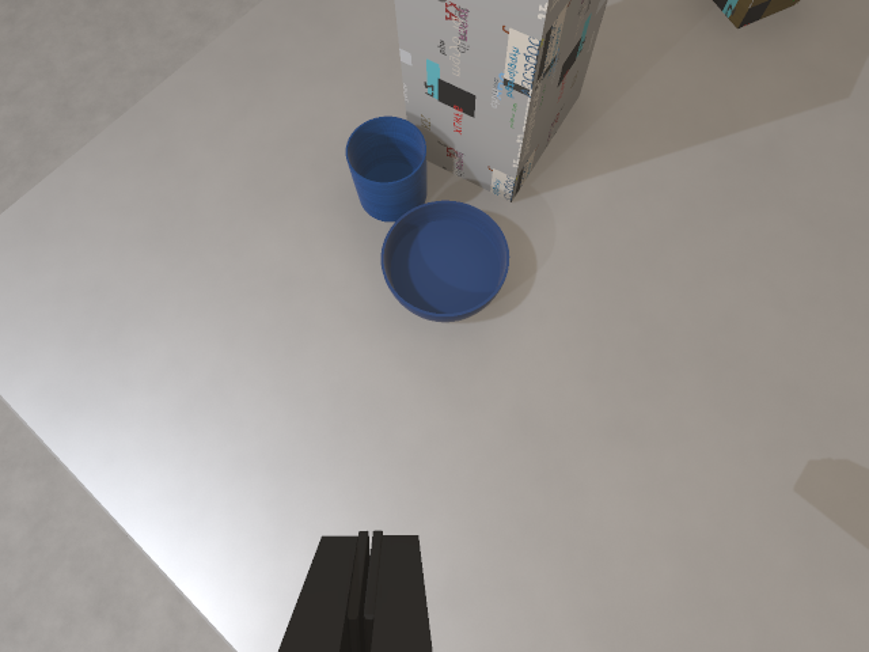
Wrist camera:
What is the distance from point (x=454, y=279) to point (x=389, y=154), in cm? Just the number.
9.6

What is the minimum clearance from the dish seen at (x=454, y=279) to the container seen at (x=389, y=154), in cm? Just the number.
0.6

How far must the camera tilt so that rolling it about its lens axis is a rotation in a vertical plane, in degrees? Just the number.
70

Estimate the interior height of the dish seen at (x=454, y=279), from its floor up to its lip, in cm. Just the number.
1.6

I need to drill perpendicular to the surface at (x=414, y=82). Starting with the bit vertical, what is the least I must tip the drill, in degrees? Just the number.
90

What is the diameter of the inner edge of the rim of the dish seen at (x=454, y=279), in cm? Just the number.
7.2

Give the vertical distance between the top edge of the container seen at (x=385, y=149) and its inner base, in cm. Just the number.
4.3

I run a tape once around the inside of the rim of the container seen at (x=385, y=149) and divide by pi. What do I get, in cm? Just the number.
4.5

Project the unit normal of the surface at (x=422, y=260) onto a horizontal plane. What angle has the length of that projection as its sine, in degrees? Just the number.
0

